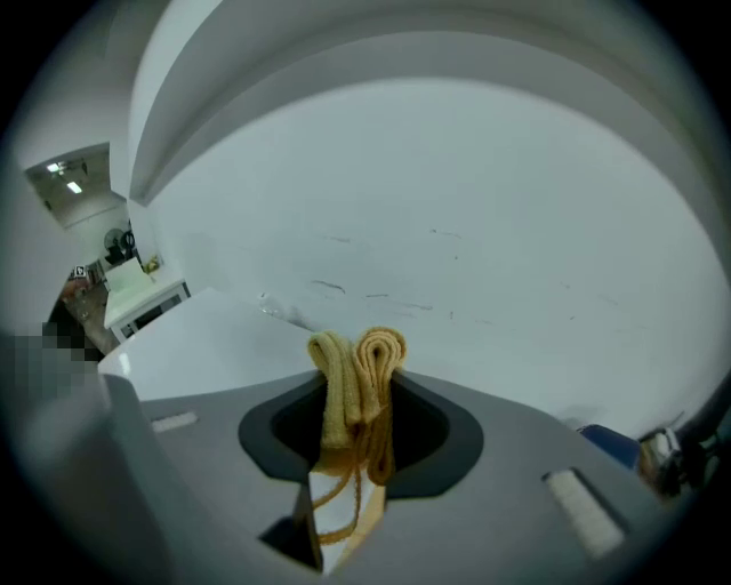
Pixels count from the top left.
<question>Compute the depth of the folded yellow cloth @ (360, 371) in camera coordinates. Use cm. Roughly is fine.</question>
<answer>9</answer>
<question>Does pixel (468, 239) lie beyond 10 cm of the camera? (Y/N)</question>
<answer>Y</answer>
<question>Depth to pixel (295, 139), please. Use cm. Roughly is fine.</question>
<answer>24</answer>
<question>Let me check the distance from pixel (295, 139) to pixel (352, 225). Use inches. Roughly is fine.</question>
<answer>8</answer>
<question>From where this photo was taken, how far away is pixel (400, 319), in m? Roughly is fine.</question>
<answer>0.31</answer>
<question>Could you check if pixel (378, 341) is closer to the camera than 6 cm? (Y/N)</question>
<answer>N</answer>
